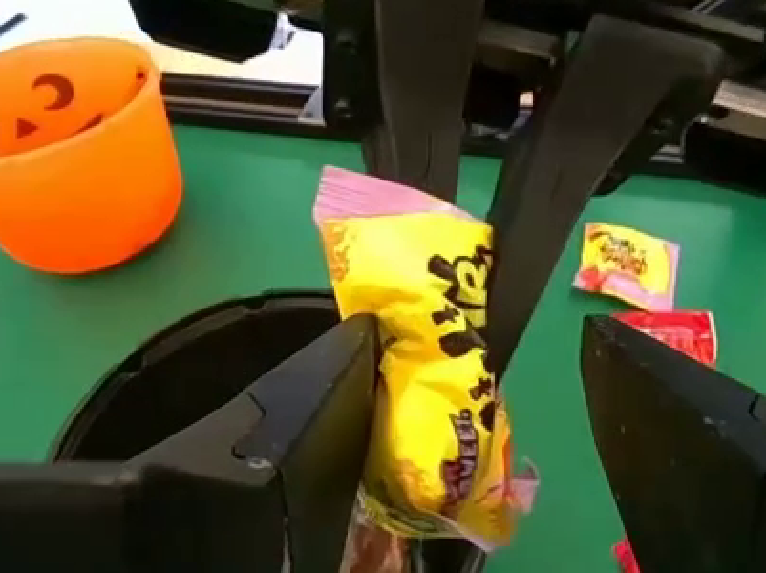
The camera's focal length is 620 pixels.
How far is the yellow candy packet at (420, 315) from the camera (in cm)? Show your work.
Actual size ~ 5.9 cm
Edges: (399, 186), (456, 535)
Size in the image = sqrt((456 - 399)**2 + (535 - 186)**2) = 354 px
Distance from the camera = focal length * actual size / size in the image = 620 * 5.9 / 354 = 10.3 cm
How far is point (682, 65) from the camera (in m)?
0.115
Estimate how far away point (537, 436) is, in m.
0.382
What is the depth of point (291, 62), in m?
0.709
